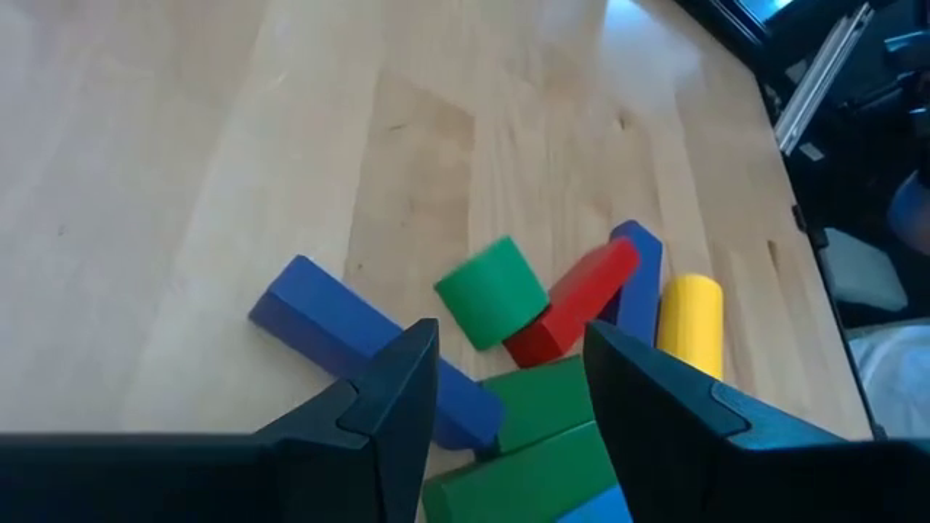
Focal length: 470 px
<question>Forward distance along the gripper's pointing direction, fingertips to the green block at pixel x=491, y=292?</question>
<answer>about 5.7cm</answer>
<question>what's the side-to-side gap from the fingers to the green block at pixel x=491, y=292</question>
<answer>0.2cm to the left</answer>
